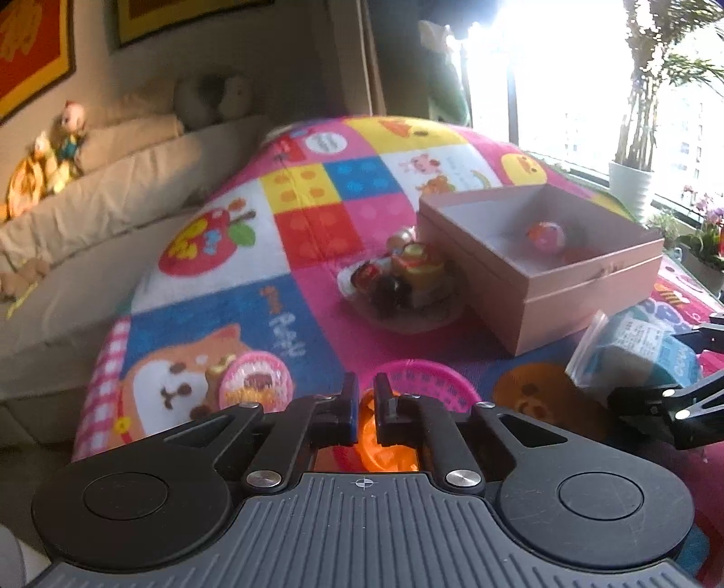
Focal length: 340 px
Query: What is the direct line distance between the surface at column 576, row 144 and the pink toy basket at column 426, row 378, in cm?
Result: 263 cm
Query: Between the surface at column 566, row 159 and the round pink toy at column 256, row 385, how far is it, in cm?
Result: 271 cm
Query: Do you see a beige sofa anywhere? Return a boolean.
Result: true
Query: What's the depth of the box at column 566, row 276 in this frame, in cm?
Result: 21 cm
